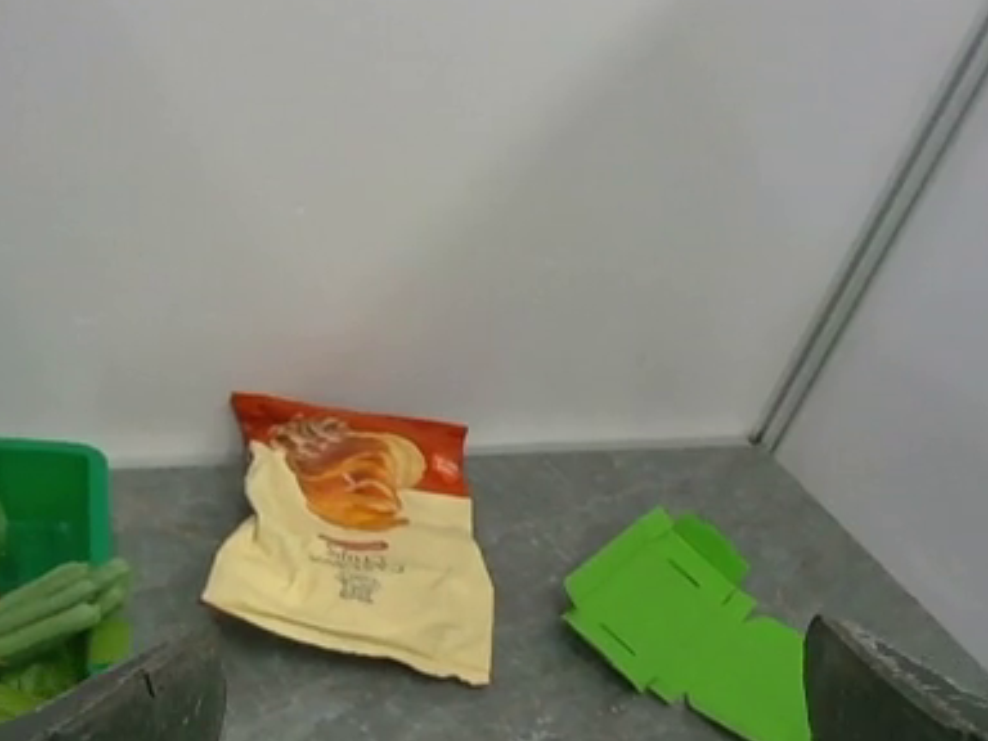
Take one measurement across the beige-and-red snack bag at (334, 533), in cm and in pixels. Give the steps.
Actual size ~ 16.1 cm
Opposite edges: (247, 520), (481, 556)
Apparent size = sqrt((481 - 247)**2 + (556 - 520)**2) = 237 px
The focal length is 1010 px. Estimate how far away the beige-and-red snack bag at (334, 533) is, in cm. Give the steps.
Distance = focal length * actual size / apparent size = 1010 * 16.1 / 237 = 68.6 cm
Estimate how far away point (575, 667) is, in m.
0.72
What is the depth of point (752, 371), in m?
1.06
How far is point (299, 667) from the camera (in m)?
0.64
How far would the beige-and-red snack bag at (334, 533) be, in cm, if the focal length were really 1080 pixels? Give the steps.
Distance = focal length * actual size / apparent size = 1080 * 16.1 / 237 = 73.4 cm
